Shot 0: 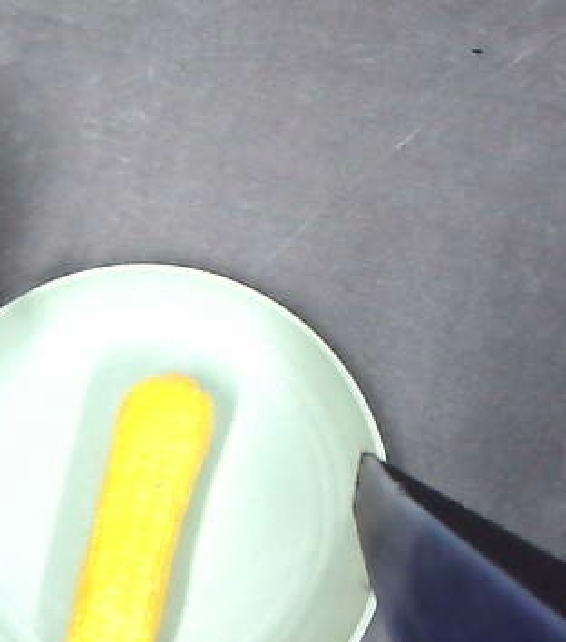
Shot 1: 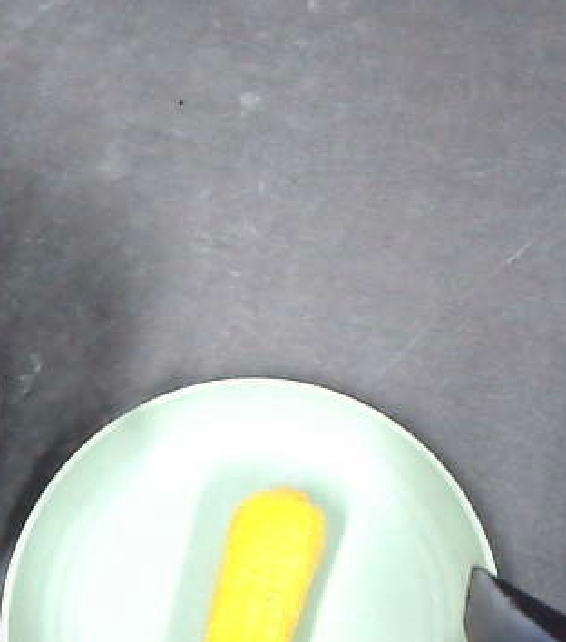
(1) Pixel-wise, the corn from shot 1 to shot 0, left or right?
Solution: Left
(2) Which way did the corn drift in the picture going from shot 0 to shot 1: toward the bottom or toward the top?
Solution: Toward the bottom
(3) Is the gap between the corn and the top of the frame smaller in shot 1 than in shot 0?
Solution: No
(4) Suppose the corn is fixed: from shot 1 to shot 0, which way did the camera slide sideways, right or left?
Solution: Right
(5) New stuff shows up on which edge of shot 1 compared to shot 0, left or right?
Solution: Left
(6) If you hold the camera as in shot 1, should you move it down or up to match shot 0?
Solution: Down
